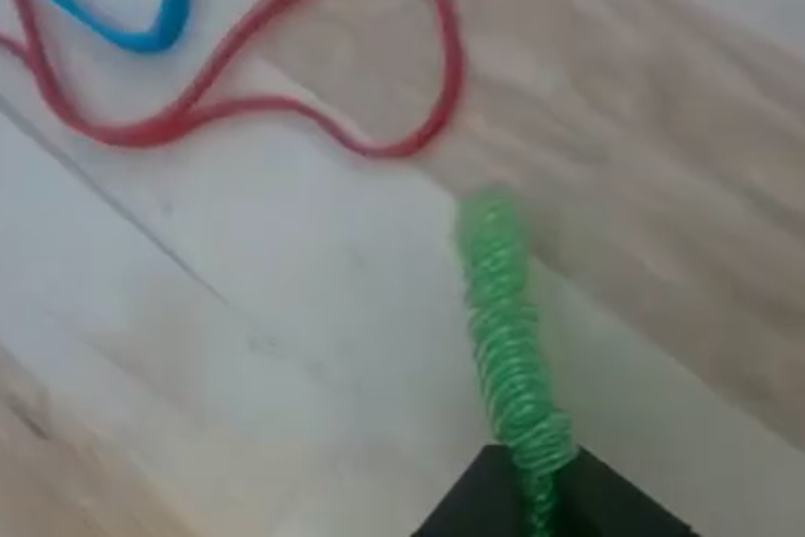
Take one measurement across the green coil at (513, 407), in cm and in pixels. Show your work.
Real span: about 1.1 cm
Edge pixels: (488, 412), (553, 401)
Apparent span = sqrt((553 - 488)^2 + (412 - 401)^2) = 66 px
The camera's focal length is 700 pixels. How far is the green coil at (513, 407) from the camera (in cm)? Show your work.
Distance from the camera = focal length * real span / apparent span = 700 * 1.1 / 66 = 11.7 cm
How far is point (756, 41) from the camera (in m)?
0.107
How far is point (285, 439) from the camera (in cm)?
13.8
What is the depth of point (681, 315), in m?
0.112
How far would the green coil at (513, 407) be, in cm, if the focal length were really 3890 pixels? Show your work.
Distance from the camera = focal length * real span / apparent span = 3890 * 1.1 / 66 = 64.8 cm
